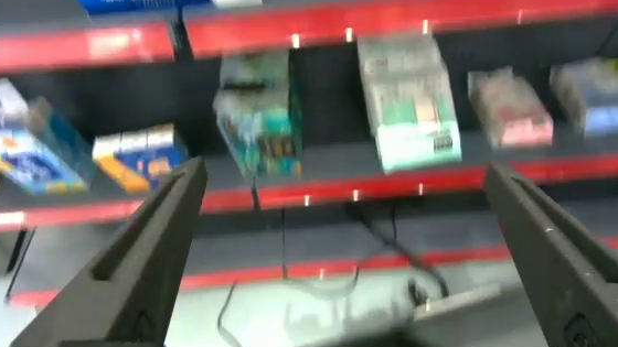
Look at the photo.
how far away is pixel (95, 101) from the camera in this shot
891 mm

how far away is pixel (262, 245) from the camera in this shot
1119 mm

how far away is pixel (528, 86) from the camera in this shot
821 mm

